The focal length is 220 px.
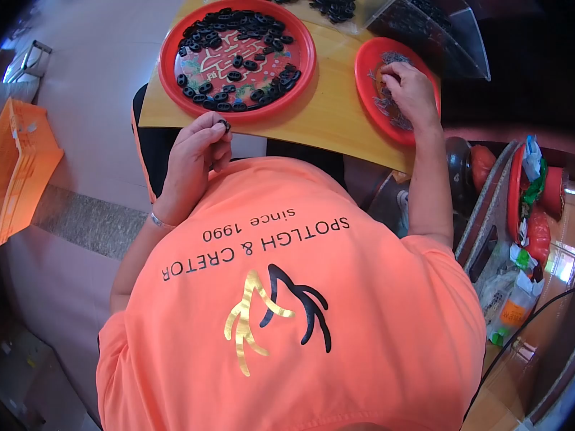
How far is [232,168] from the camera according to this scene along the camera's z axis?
30.8 centimetres

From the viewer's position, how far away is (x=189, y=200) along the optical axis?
24.2cm

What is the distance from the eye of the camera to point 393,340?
0.420 ft

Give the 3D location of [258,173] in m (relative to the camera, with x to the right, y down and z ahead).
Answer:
(-0.036, -0.053, 0.275)

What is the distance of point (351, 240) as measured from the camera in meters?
0.185

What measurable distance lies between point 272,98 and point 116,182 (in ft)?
3.466

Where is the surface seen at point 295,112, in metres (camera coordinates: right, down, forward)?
(0.014, -0.167, 0.329)

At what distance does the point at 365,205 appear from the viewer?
3.372 feet

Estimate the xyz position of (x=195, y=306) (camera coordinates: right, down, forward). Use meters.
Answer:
(-0.071, 0.069, 0.148)

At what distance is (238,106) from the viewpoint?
0.300 meters

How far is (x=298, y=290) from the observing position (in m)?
0.157

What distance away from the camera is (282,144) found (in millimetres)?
489

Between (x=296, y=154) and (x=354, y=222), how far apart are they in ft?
1.037

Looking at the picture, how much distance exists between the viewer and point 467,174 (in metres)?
0.682
